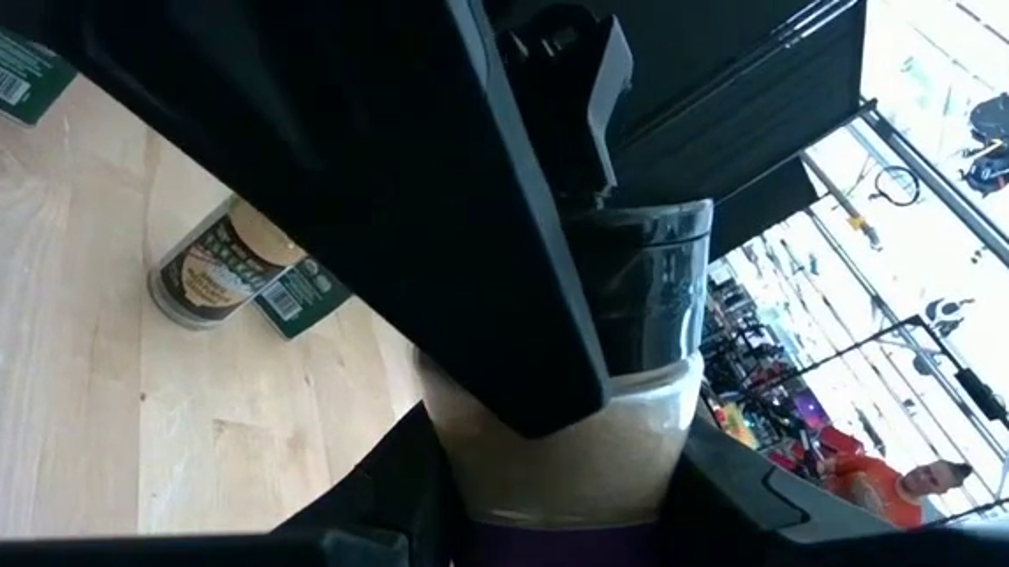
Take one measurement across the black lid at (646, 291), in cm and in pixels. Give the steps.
Real size ≈ 2.0 cm
Edge pixels: (638, 206), (654, 367)
Apparent size = √((654 - 638)² + (367 - 206)²) = 162 px
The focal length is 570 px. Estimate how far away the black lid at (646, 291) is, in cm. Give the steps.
Depth = focal length · real size / apparent size = 570 · 2.0 / 162 = 7.0 cm
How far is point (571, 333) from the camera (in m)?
0.063
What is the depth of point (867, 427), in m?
3.341
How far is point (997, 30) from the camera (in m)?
3.062
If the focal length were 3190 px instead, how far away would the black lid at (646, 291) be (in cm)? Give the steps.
Depth = focal length · real size / apparent size = 3190 · 2.0 / 162 = 39.4 cm
